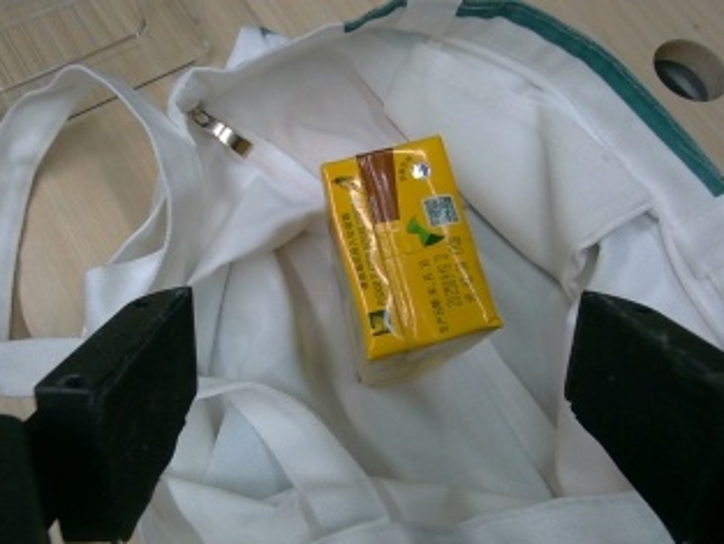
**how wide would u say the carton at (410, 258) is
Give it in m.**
About 0.039 m across.

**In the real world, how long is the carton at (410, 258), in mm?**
Maybe 61 mm.

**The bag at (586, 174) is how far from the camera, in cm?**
Close to 21.8 cm.

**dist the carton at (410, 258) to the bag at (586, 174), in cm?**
It comes to 11.9 cm.

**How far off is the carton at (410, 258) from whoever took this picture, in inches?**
I'd say 5.8 in.

